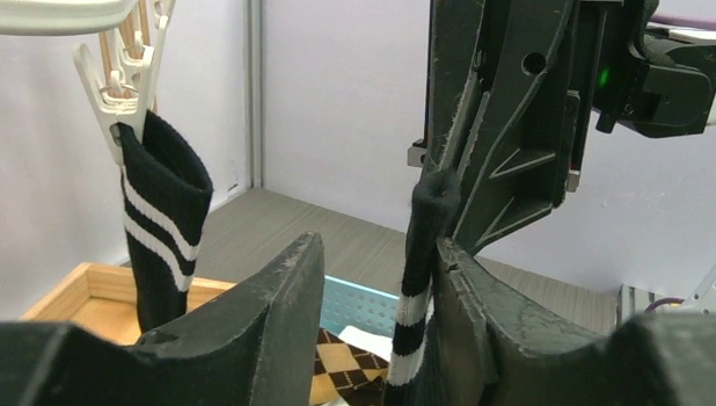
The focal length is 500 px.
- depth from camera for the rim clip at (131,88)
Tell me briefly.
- The z-distance from the camera to the rim clip at (131,88) is 8.3 in.
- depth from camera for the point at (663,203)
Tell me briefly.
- The z-distance from the camera to the point at (663,203) is 28.7 in.
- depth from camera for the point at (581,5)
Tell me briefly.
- The z-distance from the camera to the point at (581,5) is 7.6 in.
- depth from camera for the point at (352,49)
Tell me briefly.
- The z-distance from the camera to the point at (352,49) is 33.9 in.
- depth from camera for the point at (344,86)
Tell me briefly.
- The z-distance from the camera to the point at (344,86) is 35.2 in.
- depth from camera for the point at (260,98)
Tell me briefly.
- The z-distance from the camera to the point at (260,98) is 38.5 in.
